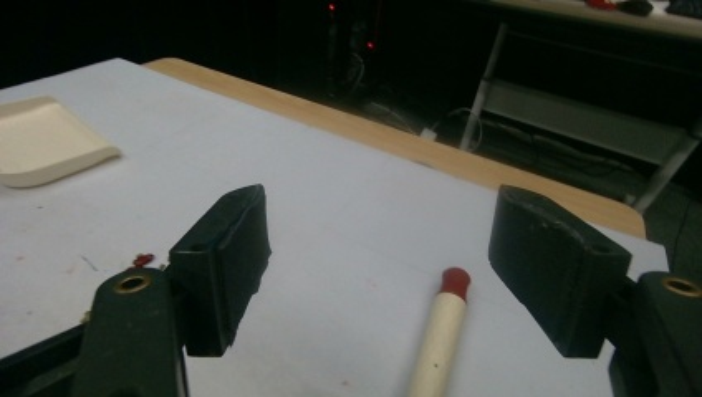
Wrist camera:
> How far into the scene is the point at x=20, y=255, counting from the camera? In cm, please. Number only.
27.9
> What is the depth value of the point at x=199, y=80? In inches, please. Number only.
23.7
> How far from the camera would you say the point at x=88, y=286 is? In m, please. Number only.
0.261
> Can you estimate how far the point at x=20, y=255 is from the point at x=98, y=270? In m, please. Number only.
0.065
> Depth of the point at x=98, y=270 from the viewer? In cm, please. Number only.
27.3
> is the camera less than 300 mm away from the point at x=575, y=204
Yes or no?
No.
